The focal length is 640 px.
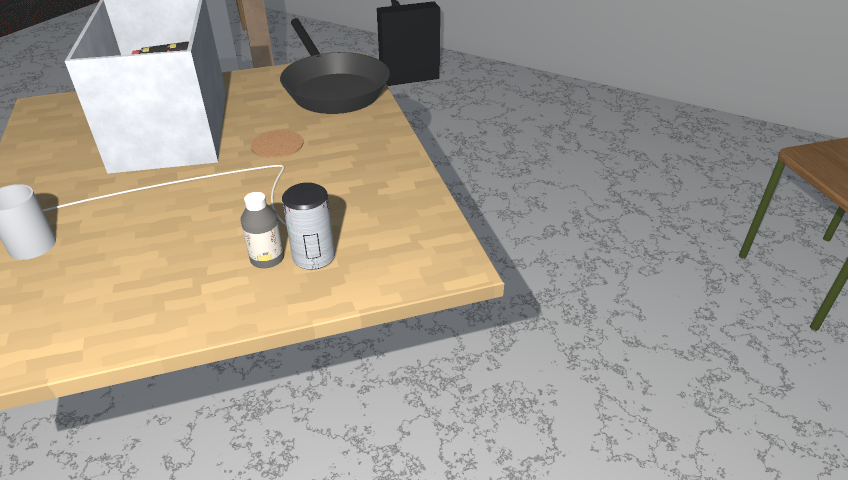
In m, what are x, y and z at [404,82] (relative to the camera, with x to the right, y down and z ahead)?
(-0.108, -0.875, 3.550)

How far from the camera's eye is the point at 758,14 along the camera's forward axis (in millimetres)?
2974

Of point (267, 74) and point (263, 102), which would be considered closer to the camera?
point (263, 102)

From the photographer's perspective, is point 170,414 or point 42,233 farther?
point 170,414

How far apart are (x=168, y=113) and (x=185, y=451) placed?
107.0 centimetres

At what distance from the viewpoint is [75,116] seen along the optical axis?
53.38 inches

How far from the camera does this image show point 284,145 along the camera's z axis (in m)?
1.254

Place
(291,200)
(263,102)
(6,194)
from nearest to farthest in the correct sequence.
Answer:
(291,200), (6,194), (263,102)

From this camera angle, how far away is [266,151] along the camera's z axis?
123.7 cm

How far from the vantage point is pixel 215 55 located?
135.3 cm

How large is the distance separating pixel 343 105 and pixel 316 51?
24.1cm

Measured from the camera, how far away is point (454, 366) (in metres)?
2.021

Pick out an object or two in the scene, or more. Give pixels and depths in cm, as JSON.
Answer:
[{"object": "pan", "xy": [333, 79], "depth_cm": 147.9}, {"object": "mug", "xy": [23, 223], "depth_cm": 96.7}]

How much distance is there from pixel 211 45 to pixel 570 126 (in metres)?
2.214

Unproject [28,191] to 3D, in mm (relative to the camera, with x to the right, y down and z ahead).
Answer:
(-615, -75, 994)

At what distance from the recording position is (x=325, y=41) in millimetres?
4021

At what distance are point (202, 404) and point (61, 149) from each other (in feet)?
3.089

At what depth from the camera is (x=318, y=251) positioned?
3.137ft
